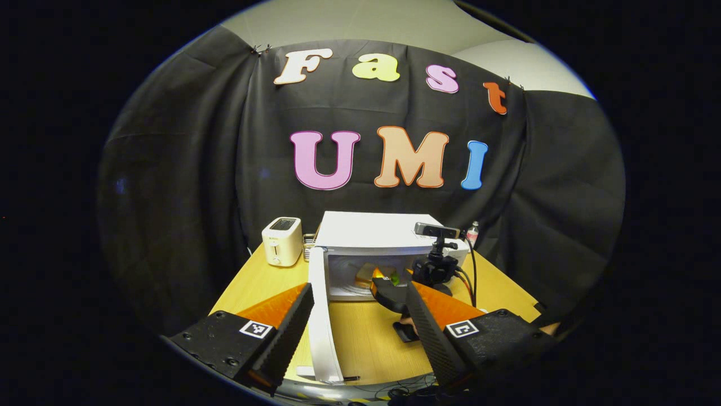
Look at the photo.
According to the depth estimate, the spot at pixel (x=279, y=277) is 538 mm from the camera.
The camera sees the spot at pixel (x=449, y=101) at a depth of 658 mm.
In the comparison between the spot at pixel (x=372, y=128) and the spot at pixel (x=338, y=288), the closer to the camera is the spot at pixel (x=338, y=288).
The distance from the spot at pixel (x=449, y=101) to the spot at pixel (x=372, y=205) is 705 mm.
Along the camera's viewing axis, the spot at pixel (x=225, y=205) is 655 mm out.
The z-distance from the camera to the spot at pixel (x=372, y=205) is 786 mm.
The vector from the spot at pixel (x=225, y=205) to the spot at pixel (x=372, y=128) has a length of 758 mm.
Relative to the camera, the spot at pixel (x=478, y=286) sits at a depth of 484 mm.
